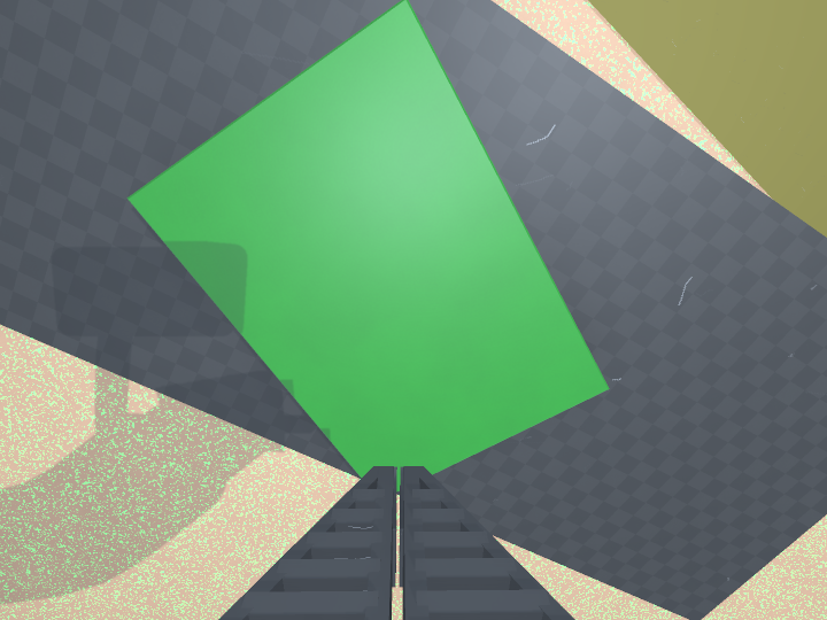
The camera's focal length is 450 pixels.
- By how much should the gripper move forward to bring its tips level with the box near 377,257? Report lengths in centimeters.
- 11.6 cm
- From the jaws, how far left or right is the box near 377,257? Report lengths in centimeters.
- left by 1.0 cm
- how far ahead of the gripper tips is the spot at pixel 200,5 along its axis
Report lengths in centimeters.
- 14.6 cm
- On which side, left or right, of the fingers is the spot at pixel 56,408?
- left
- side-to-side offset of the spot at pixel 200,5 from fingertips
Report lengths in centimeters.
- left by 8.2 cm
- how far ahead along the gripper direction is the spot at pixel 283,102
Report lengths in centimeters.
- 11.7 cm
